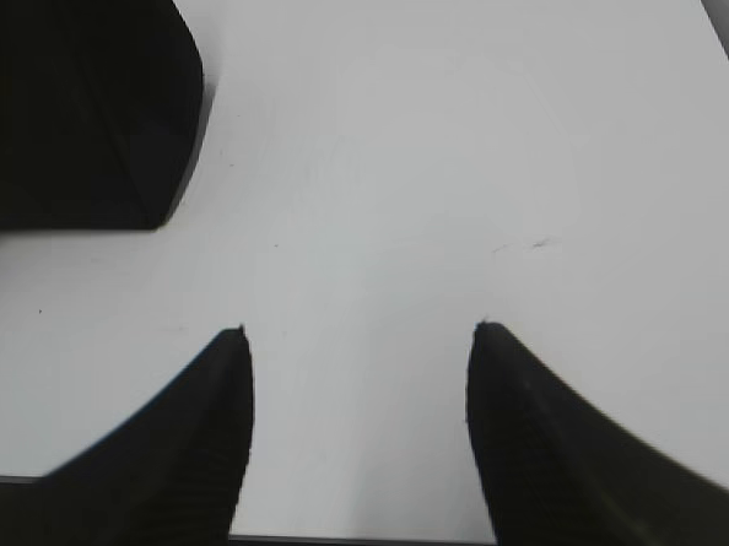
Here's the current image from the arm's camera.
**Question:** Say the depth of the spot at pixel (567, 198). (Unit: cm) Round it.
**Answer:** I'd estimate 44 cm.

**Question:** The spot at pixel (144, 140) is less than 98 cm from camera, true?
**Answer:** yes

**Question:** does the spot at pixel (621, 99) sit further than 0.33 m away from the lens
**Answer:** yes

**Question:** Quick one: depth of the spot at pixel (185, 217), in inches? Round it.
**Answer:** Approximately 17 in.

